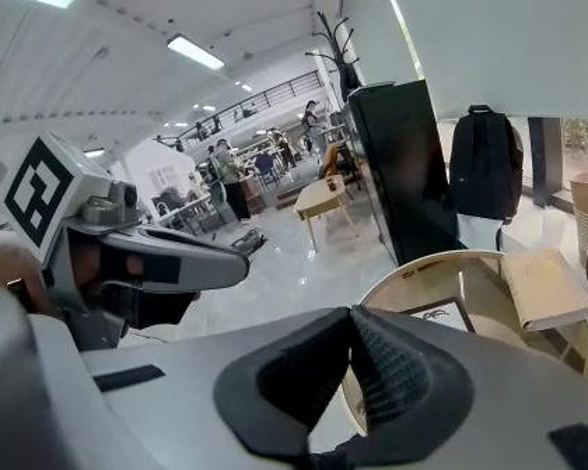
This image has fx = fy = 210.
1. please estimate depth for pixel (367, 200)
About 2.54 m
2. Pixel (398, 38) or pixel (227, 209), farther from camera?
Pixel (227, 209)
3. Has pixel (193, 120) got more than 6 m of space between it and the camera? Return a boolean.
False
4. How far back from the lens is pixel (342, 242)?
About 1.98 m
5. Pixel (230, 136) is how far from the camera?
About 4.47 m
6. I want to know how far pixel (268, 93) is from the camera.
About 3.97 m
7. Estimate the true distance between pixel (398, 38) and pixel (342, 242).
About 1.82 m
8. How much is the distance from pixel (268, 93) to pixel (230, 136)?
About 1.26 m
